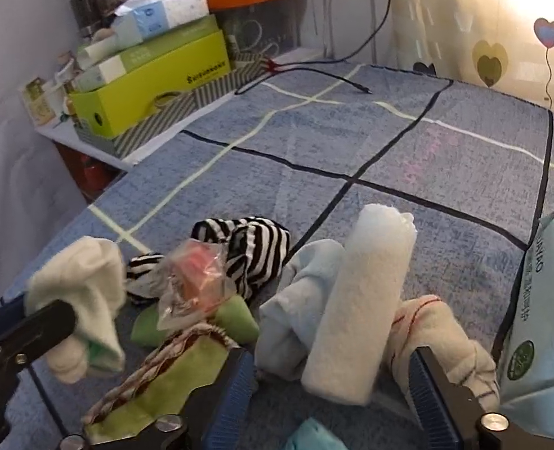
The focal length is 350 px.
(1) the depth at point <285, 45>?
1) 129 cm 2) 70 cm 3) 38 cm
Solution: 2) 70 cm
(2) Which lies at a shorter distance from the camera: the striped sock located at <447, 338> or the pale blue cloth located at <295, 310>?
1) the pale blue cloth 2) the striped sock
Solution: 2) the striped sock
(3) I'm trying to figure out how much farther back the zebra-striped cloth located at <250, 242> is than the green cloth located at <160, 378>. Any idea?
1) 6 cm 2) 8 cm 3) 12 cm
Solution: 1) 6 cm
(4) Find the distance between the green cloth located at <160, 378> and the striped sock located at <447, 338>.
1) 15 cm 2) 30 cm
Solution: 1) 15 cm
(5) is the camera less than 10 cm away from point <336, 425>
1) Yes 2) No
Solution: 2) No
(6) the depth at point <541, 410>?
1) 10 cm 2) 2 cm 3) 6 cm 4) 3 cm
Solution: 1) 10 cm
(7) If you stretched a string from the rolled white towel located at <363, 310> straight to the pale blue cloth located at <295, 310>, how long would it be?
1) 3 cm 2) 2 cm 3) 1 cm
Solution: 1) 3 cm
